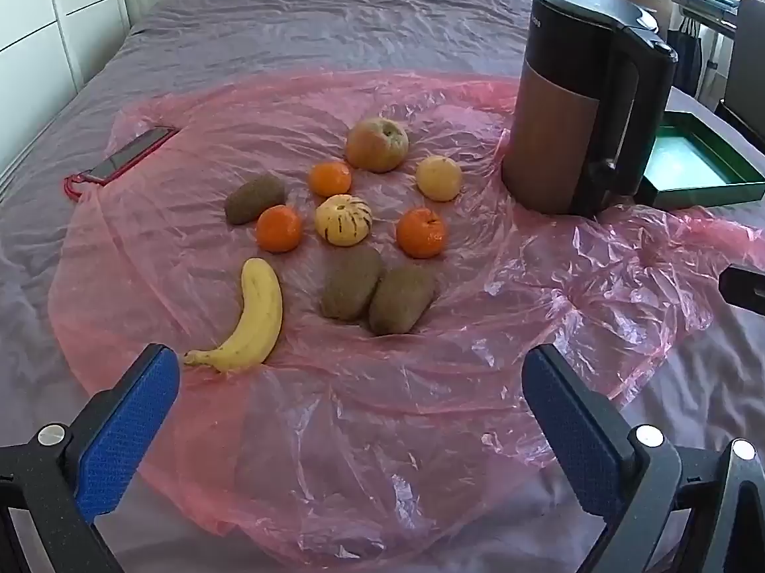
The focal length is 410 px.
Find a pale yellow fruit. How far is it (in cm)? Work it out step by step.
Pixel: (438, 178)
Edges: (415, 178), (462, 178)
Size in pixels = 462 - 415 = 47 px
True size ~ 5.1 cm
Depth = focal length * true size / size in pixels = 410 * 5.1 / 47 = 44.5 cm
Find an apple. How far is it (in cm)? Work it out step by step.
Pixel: (377, 143)
Edges: (347, 136), (407, 152)
Size in pixels = sqrt((407 - 347)**2 + (152 - 136)**2) = 62 px
True size ~ 7.2 cm
Depth = focal length * true size / size in pixels = 410 * 7.2 / 62 = 47.6 cm
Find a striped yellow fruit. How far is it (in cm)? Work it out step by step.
Pixel: (342, 219)
Edges: (324, 201), (363, 240)
Size in pixels = sqrt((363 - 324)**2 + (240 - 201)**2) = 55 px
True size ~ 5.2 cm
Depth = focal length * true size / size in pixels = 410 * 5.2 / 55 = 38.8 cm
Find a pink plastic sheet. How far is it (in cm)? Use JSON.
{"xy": [344, 419], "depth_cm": 24.4}
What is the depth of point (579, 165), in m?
0.361
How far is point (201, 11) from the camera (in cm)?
122.6
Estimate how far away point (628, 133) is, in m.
0.273
